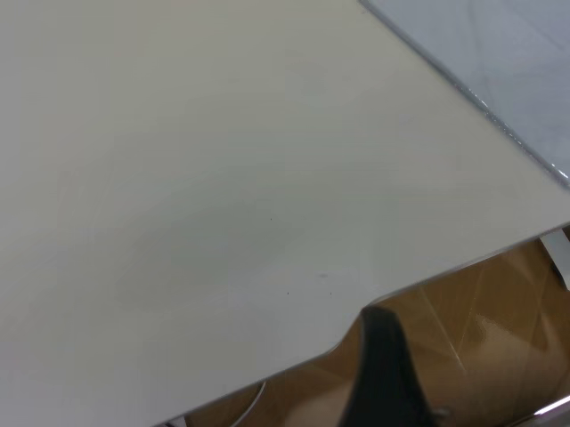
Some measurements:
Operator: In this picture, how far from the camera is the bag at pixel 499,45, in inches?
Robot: approx. 22.3 inches
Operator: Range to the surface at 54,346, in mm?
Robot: approx. 440 millimeters
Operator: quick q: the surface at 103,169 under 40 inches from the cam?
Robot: yep
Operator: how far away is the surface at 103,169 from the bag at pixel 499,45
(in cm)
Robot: approx. 41.3 centimeters
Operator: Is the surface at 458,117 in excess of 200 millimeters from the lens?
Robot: yep
